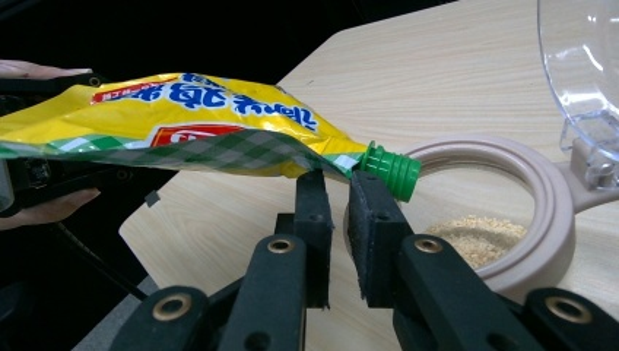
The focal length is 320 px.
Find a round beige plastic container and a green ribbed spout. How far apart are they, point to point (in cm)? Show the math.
Round beige plastic container: pixel (535, 220), depth ≈ 9.7 cm
Green ribbed spout: pixel (390, 171), depth ≈ 10.7 cm
Gap across the image ≈ 4.5 cm
Depth gap = 10.7 − 9.7 = 1.0 cm
Total distance = √(gap across the image² + depth gap²) = √(4.5² + 1.0²) = 4.6 cm
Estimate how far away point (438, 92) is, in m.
0.343
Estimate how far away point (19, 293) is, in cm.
36.1
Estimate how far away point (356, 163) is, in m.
0.110
